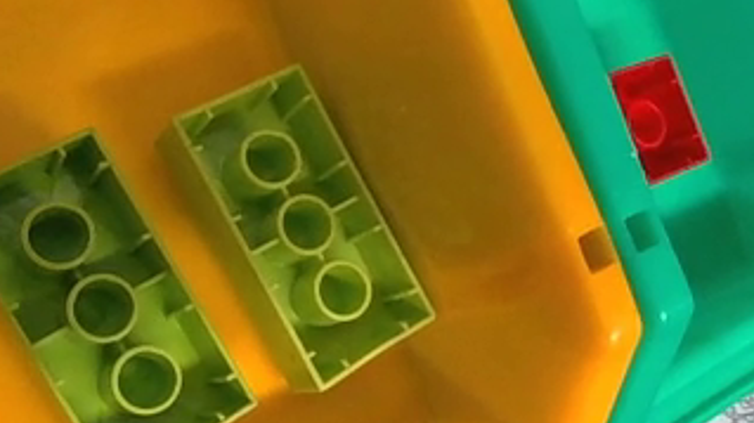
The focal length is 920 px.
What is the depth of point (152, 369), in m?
0.18
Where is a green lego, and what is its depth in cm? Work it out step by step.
Pixel: (55, 235)
Edge pixels: (31, 347), (169, 264)
Size in the image = sqrt((169 - 31)^2 + (347 - 264)^2) = 161 px
Physical size: about 2.9 cm
Distance = focal length * physical size / size in the image = 920 * 2.9 / 161 = 16.6 cm
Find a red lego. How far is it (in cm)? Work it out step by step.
Pixel: (651, 90)
Edge pixels: (638, 64), (681, 172)
Size in the image = sqrt((681 - 638)^2 + (172 - 64)^2) = 116 px
Physical size: about 3.1 cm
Distance = focal length * physical size / size in the image = 920 * 3.1 / 116 = 24.6 cm
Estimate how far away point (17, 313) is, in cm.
17.0
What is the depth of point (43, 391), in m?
0.19
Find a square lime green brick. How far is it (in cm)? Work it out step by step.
Pixel: (261, 161)
Edge pixels: (226, 98), (370, 359)
Size in the image = sqrt((370 - 226)^2 + (359 - 98)^2) = 298 px
Physical size: about 6.3 cm
Distance = focal length * physical size / size in the image = 920 * 6.3 / 298 = 19.4 cm
